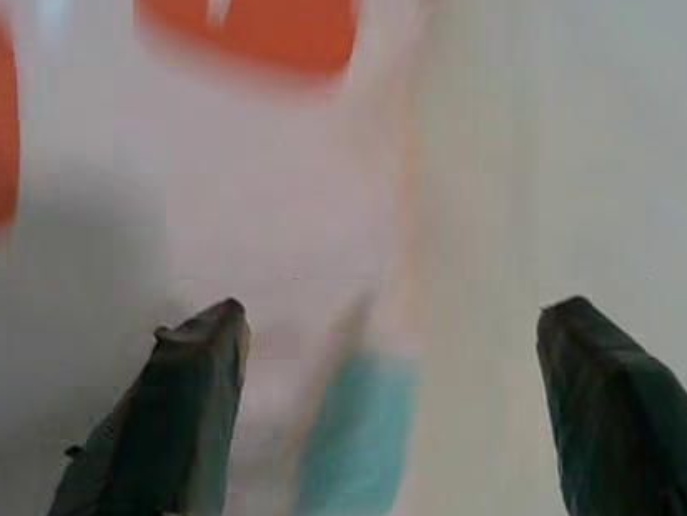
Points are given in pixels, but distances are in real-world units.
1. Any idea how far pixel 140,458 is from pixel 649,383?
5.9 cm.
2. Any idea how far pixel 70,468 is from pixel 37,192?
6.4 cm.
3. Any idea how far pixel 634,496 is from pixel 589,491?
1.3 cm.
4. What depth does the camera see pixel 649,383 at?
8.0 cm.
